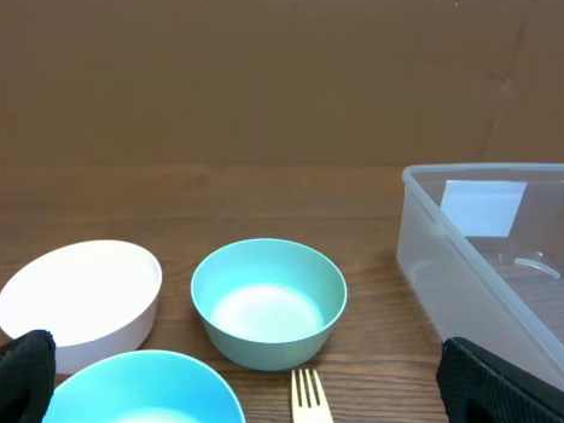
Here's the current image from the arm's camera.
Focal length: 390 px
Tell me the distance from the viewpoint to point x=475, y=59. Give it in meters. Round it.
0.57
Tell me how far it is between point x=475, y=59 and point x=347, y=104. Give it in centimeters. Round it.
18
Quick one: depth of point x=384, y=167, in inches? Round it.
25
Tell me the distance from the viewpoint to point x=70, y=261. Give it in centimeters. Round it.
32
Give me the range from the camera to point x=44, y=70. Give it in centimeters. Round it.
51
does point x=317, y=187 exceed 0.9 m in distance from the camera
No.
